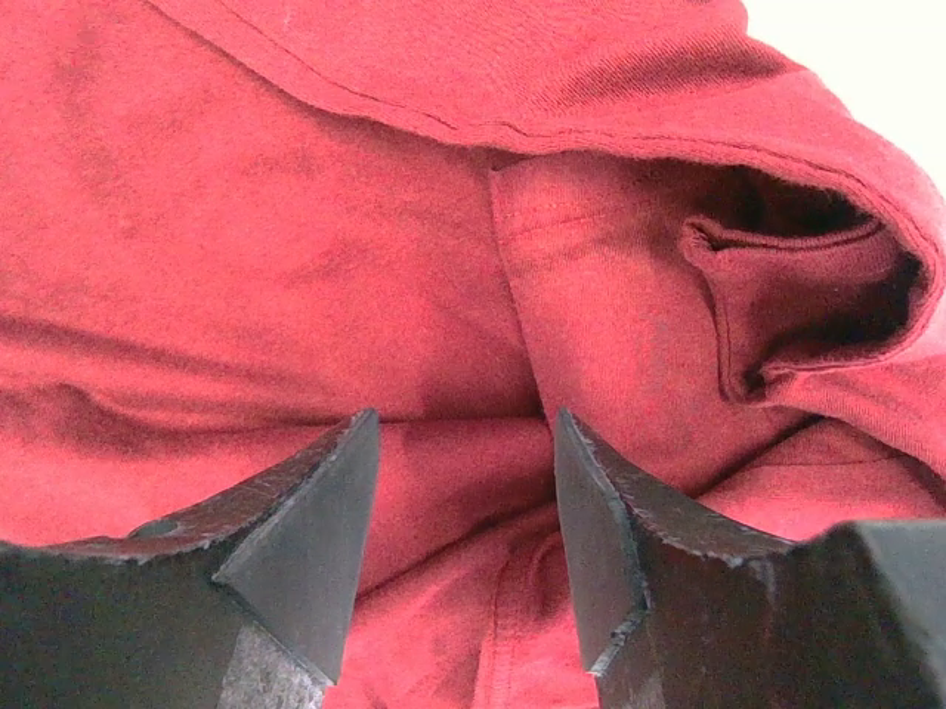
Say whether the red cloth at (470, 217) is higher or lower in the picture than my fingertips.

higher

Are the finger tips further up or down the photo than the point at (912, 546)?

up

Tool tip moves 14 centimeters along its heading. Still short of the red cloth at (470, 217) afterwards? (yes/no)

no

